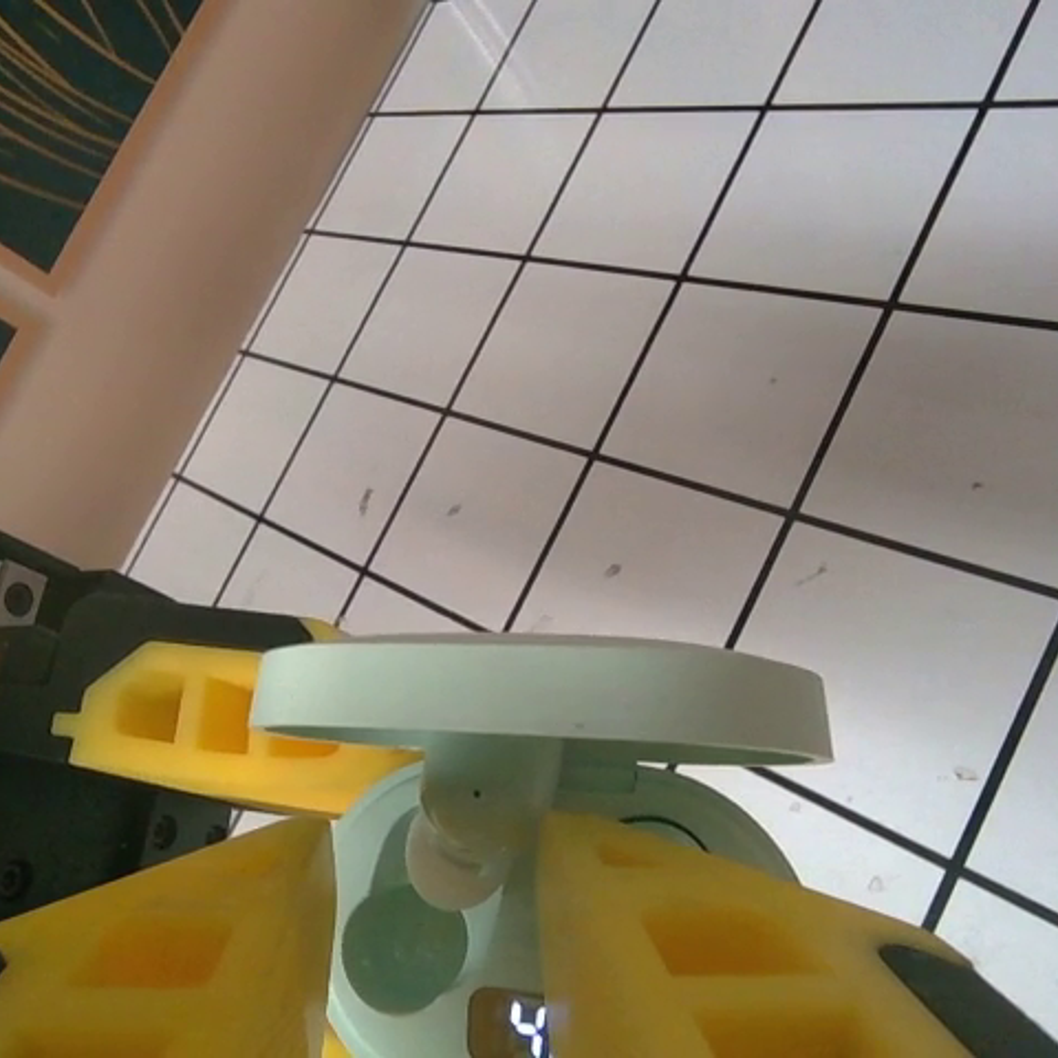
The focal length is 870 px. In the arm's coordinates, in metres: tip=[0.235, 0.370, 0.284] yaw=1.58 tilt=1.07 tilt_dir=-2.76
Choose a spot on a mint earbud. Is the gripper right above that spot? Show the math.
Mint earbud: pixel (455, 847)
Going straight down, the gripper lands at: (454, 863)
Gap right in the image: about 0.000 m
Gap up in the image: about 0.002 m
Image right, in the arm's axes = (cos(yaw), sin(yaw)) = (cos(1.58), sin(1.58)) = (-0.009, 1.000)
Image up, in the arm's axes = (-sin(yaw), cos(yaw)) = (-1.000, -0.009)
Move = gap right * image right + gap up * image up = 0.000 * (-0.009, 1.000) + 0.002 * (-1.000, -0.009) = (-0.002, 0.000) m
New position = tip + move = (0.235, 0.370) + (-0.002, 0.000) = (0.233, 0.370) m
Length of the move = sqrt((-0.002)^2 + 0.000^2) = 0.002 m
Lined up (within 0.02 m)? 0.002 < 0.02, so yes
